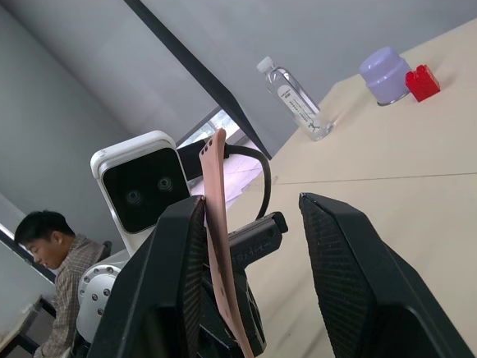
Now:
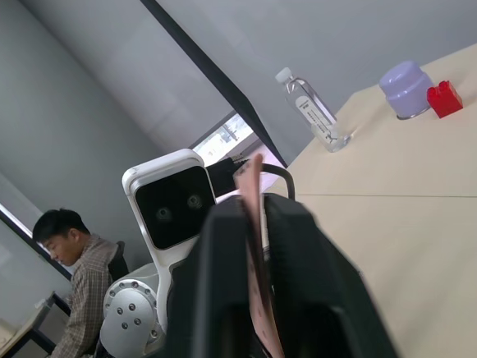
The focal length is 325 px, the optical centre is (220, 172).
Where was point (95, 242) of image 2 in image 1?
[81, 242]
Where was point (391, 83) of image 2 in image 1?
[370, 69]
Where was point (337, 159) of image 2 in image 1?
[320, 148]
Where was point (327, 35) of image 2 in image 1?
[308, 27]
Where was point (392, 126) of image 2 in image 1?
[373, 112]
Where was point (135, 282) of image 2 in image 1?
[109, 268]
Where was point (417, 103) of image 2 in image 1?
[396, 89]
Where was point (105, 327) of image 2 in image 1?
[81, 314]
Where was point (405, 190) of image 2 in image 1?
[386, 172]
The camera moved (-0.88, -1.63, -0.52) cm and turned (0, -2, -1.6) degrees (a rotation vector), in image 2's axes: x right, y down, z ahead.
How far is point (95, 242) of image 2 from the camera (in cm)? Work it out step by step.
Same point in image 1: (81, 242)
Lens distortion: small
With the camera's turn undone = (81, 242) rotated by (0, 2, 1.6) degrees = (92, 237)
Disparity in y = 237 − 242 = -5 px, too small to triangulate
Depth ≈ 144.4 cm
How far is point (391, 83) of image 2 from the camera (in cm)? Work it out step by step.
Same point in image 1: (370, 69)
Lens distortion: small
With the camera's turn undone = (370, 69) rotated by (0, 2, 1.6) degrees = (387, 72)
Disparity in y = 72 − 83 = -11 px
Pixels from centre = 72 − 172 = -100 px
Depth = (focal length × move down − pixels from centre × move ahead) / disparity = (325 × (-1.63) − (-100) × (-0.52)) / (-11) = (-529.75 − 52) / (-11) = -581.75 / (-11) = 52.9 cm
